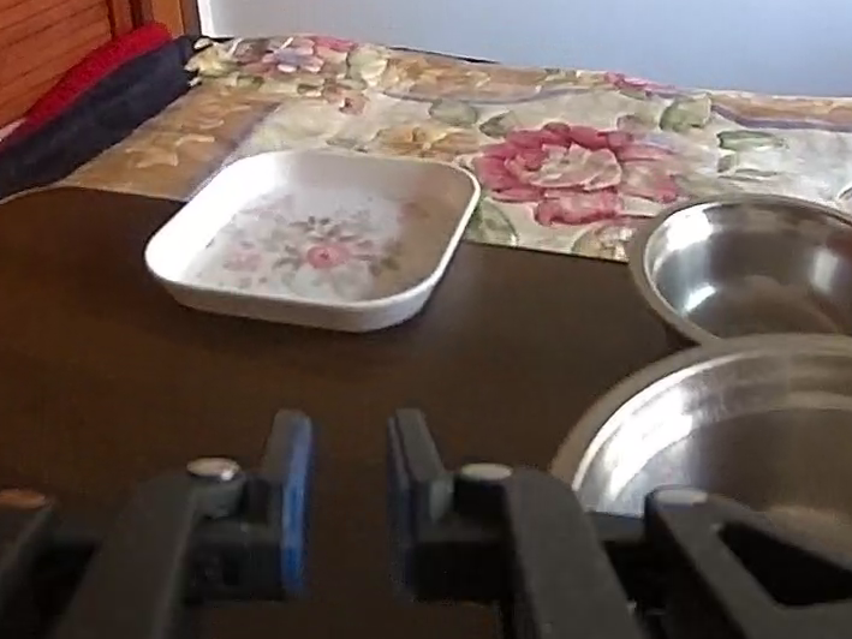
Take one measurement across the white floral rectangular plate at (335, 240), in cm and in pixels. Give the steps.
Real size ~ 14.4 cm
Opposite edges: (173, 218), (452, 254)
Size in the image = sqrt((452 - 173)**2 + (254 - 218)**2) = 281 px
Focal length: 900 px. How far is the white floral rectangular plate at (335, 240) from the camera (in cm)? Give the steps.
Distance = focal length * real size / size in the image = 900 * 14.4 / 281 = 46.1 cm
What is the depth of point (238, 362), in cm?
38.2
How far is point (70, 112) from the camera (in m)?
1.166
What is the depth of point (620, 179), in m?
1.071
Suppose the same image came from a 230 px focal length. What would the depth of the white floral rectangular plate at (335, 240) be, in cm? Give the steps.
Distance = focal length * real size / size in the image = 230 * 14.4 / 281 = 11.8 cm
